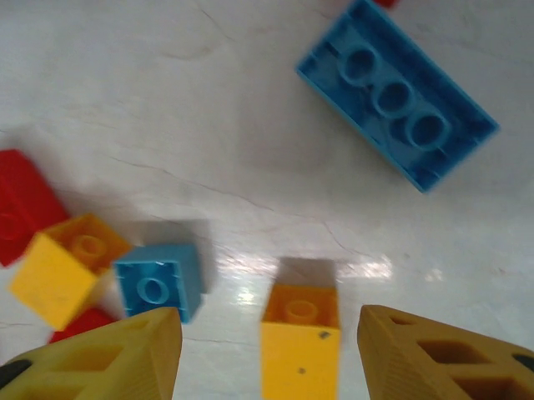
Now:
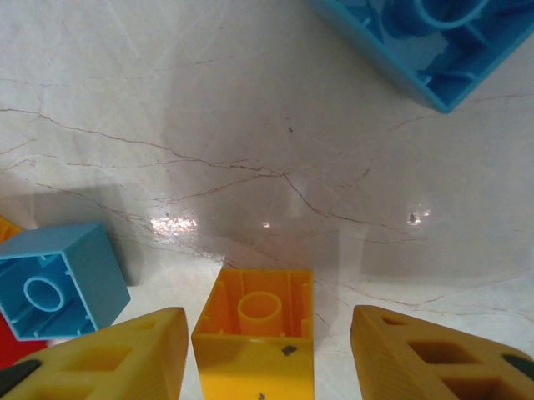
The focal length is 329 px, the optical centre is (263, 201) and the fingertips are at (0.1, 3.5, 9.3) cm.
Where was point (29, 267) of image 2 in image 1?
[145, 271]
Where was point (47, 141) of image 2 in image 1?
[166, 187]
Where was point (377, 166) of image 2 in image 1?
[385, 221]
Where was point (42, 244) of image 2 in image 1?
[158, 255]
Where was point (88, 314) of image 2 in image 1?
[184, 307]
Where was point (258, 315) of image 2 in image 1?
[301, 314]
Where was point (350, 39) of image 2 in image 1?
[366, 141]
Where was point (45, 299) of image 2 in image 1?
[153, 294]
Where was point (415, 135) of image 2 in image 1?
[411, 204]
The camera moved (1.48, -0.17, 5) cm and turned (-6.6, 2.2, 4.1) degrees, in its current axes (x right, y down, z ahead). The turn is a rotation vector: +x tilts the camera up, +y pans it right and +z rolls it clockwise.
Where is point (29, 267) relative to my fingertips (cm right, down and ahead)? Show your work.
Same point in image 1: (145, 271)
Lens distortion: small
Without the rotation = (145, 271) rotated by (6.6, -2.2, -4.1) degrees = (137, 242)
Shift in x = 137 - 29 = 108 px
Pixels from centre = 137 - 263 = -126 px
Depth = (focal length · move right - pixels from centre · move ahead) / shift = (329 · 1.48 - (-126) · 5) / 108 = (486.92 - (-630)) / 108 = 1116.92 / 108 = 10.3 cm
Right of the camera = (x - centre x) · depth / focal length = (29 - 263) · 10.3 / 329 = -7.3 cm
Down from the camera = (y - centre y) · depth / focal length = (267 - 201) · 10.3 / 329 = 2.1 cm
From the fingertips = (right, down, depth) - fingertips = (-7.3, 2.1, 10.3) - (0.1, 3.5, 9.3) = (-7.4, -1.4, 1.0) cm
Between the fingers? no
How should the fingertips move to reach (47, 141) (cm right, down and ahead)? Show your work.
Same point in image 1: (166, 187)
Lens distortion: small
Without the rotation = (166, 187) rotated by (6.6, -2.2, -4.1) degrees = (149, 156)
Shift in x = 149 - 47 = 102 px
Pixels from centre = 149 - 263 = -114 px
Depth = (focal length · move right - pixels from centre · move ahead) / shift = (329 · 1.48 - (-114) · 5) / 102 = (486.92 - (-570)) / 102 = 1056.92 / 102 = 10.4 cm
Right of the camera = (x - centre x) · depth / focal length = (47 - 263) · 10.4 / 329 = -6.8 cm
Down from the camera = (y - centre y) · depth / focal length = (141 - 201) · 10.4 / 329 = -1.9 cm
From the fingertips = (right, down, depth) - fingertips = (-6.8, -1.9, 10.4) - (0.1, 3.5, 9.3) = (-6.9, -5.4, 1.1) cm
Between the fingers? no
